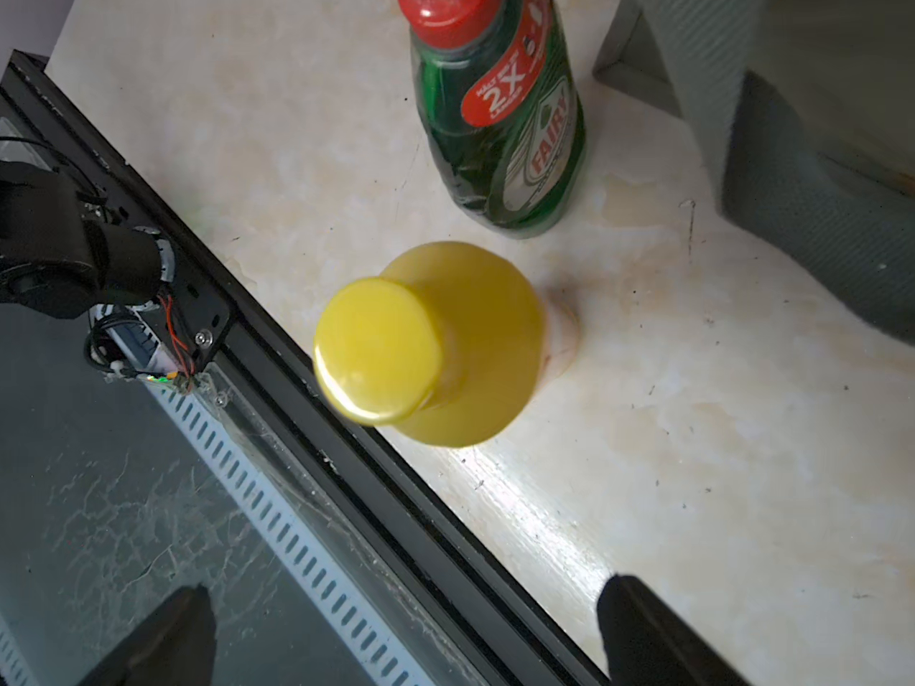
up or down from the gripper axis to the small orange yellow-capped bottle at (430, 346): Up.
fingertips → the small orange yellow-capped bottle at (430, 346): 4.9 centimetres.
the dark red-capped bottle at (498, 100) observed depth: 16.9 centimetres.
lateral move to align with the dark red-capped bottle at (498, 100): Right by 3.0 centimetres.
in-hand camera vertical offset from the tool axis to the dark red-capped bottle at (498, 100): Up by 8.1 centimetres.
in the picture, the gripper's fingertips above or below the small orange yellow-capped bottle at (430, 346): Below.
